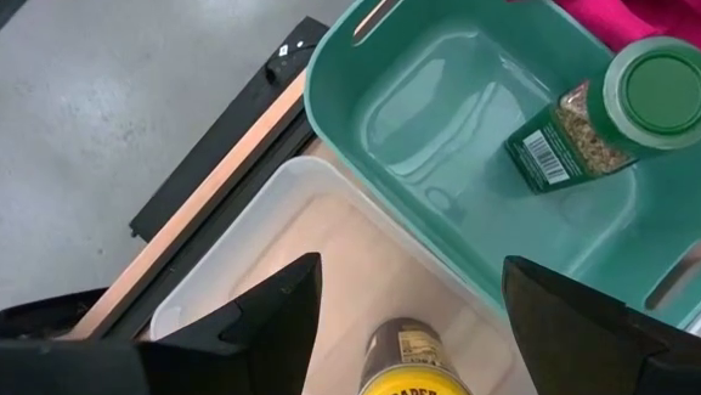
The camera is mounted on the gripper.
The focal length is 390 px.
**Camera distance of the surface at <60, 233> in centimetres? A rough figure will do. Leave out the unit.**
116

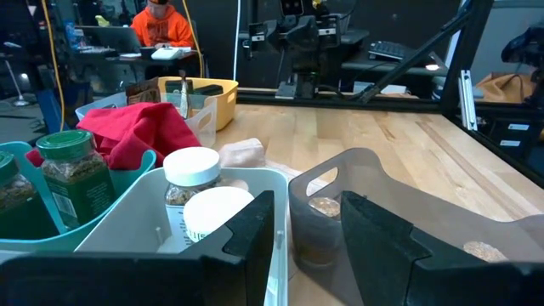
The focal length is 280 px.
**Camera distance of the surface at <276, 189> in centimetres? A rough figure will do. Leave out the unit.**
27

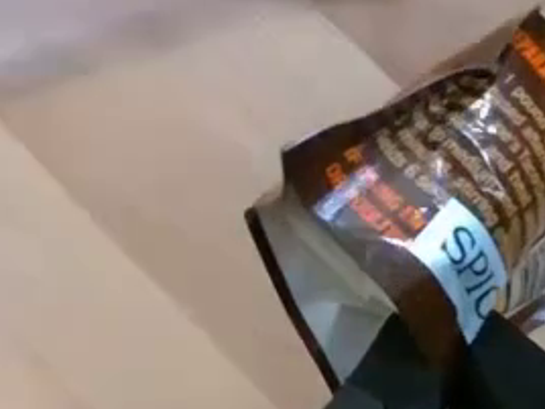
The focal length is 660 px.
**Camera distance of the surface at <51, 403> in centimetres? A rough figure will do. Leave out the unit.**
24

